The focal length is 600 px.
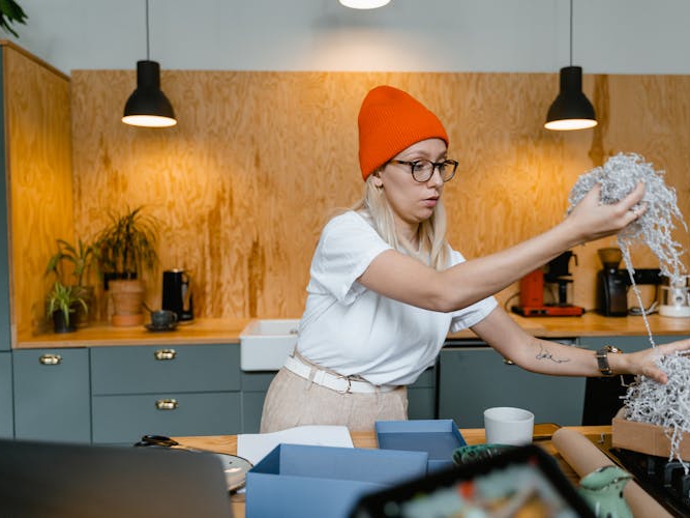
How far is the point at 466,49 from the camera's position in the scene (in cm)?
348

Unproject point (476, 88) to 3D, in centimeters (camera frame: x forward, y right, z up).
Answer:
(344, 76, 98)

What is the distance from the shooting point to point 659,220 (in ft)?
3.72

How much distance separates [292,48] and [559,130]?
1.60 metres

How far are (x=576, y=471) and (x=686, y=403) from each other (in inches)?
9.2

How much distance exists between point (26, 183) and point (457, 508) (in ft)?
9.54

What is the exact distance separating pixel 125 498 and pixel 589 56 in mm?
3668

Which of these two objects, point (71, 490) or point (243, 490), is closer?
point (71, 490)

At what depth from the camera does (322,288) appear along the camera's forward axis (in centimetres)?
166

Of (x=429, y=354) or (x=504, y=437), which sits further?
(x=429, y=354)

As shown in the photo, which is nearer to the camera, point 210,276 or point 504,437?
point 504,437

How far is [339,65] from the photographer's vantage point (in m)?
3.44

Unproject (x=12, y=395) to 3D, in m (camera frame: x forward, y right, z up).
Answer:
(2.78, -1.52, -0.62)

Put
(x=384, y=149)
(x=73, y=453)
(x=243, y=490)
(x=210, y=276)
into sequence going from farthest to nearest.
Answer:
(x=210, y=276) > (x=384, y=149) > (x=243, y=490) > (x=73, y=453)

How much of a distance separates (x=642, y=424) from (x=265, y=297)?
99.9 inches

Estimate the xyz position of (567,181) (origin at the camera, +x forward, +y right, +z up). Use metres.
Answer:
(3.50, 1.31, 0.45)

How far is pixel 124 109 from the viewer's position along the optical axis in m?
3.04

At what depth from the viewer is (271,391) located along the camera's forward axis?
71.3 inches

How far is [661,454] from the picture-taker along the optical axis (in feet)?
3.61

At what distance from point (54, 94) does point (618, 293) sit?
3203 millimetres

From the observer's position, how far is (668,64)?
3.53 m

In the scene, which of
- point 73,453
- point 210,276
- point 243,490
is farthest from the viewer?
point 210,276

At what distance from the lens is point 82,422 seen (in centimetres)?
280
